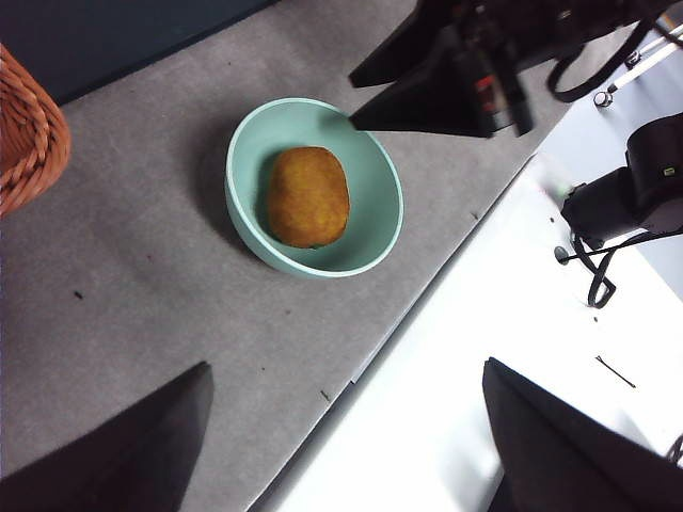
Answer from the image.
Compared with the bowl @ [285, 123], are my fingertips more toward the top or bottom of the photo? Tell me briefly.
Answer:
The fingertips are nearer the bottom of the photo than the bowl @ [285, 123].
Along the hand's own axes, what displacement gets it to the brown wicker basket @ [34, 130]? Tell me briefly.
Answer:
It's 14.8 centimeters left, 4.7 centimeters up and 12.9 centimeters forward.
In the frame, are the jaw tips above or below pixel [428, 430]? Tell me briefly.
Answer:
The jaw tips appear above pixel [428, 430] in the frame.
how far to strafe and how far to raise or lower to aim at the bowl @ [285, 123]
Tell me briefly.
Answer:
4.4 centimeters left and 4.1 centimeters up to line up with the bowl @ [285, 123].
